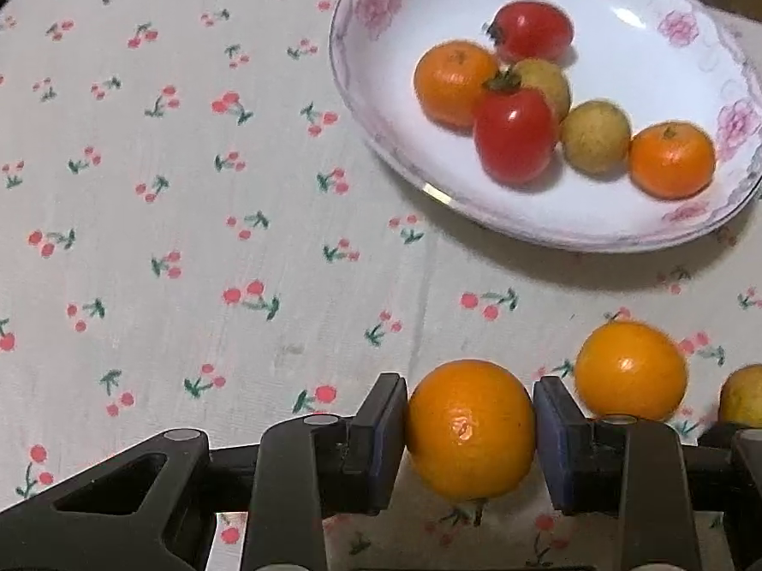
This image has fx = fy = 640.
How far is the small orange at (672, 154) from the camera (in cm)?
24.6
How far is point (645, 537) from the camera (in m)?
0.07
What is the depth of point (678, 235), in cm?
20.6
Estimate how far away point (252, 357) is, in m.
0.19
